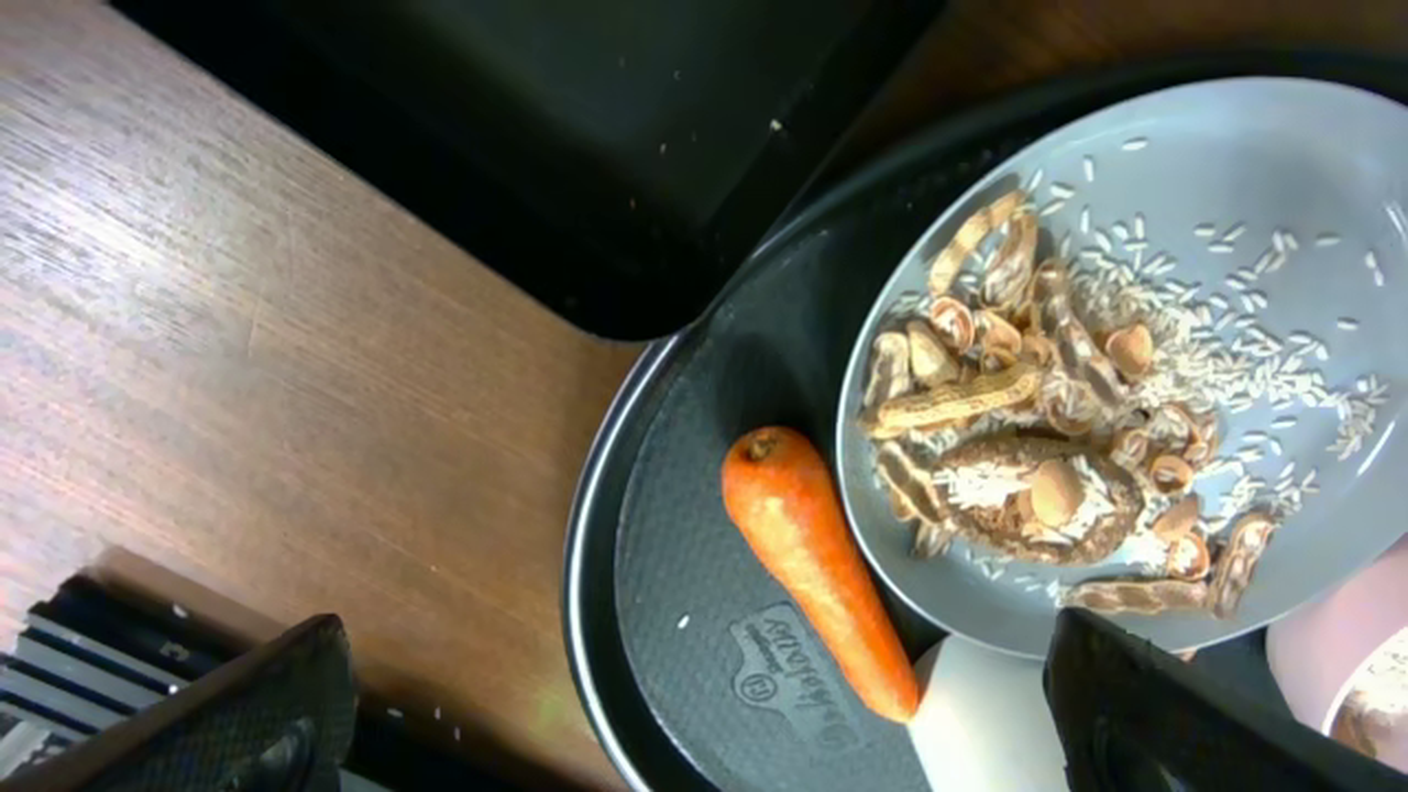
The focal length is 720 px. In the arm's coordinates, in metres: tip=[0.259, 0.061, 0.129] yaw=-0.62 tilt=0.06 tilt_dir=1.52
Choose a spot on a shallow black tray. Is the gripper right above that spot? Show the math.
Shallow black tray: at (740, 375)
Spot straight below the gripper: (719, 344)
Error right in the picture ≈ 0.006 m
Error up in the picture ≈ -0.010 m
Picture right, in the arm's axes = (cos(yaw), sin(yaw)) = (cos(-0.62), sin(-0.62)) = (0.814, -0.581)
Picture up, in the arm's axes = (-sin(yaw), cos(yaw)) = (0.581, 0.814)
Move = error right · picture right + error up · picture up = 0.006 · (0.814, -0.581) + (-0.010) · (0.581, 0.814) = (-0.001, -0.012) m
Target = tip + move = (0.259, 0.061) + (-0.001, -0.012) = (0.258, 0.049) m
Length of the move = √((-0.001)² + (-0.012)²) = 0.012 m
Lined up (within 0.02 m)? 0.012 < 0.02, so yes
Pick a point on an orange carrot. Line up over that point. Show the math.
Orange carrot: at (779, 493)
Spot straight below the gripper: (719, 344)
Error right in the picture ≈ 0.018 m
Error up in the picture ≈ -0.037 m
Picture right, in the arm's axes = (cos(yaw), sin(yaw)) = (cos(-0.62), sin(-0.62)) = (0.814, -0.581)
Picture up, in the arm's axes = (-sin(yaw), cos(yaw)) = (0.581, 0.814)
Move = error right · picture right + error up · picture up = 0.018 · (0.814, -0.581) + (-0.037) · (0.581, 0.814) = (-0.007, -0.041) m
Target = tip + move = (0.259, 0.061) + (-0.007, -0.041) = (0.252, 0.020) m
Length of the move = √((-0.007)² + (-0.041)²) = 0.042 m
Lined up already (within 0.02 m)? 0.042 ≥ 0.02, so no
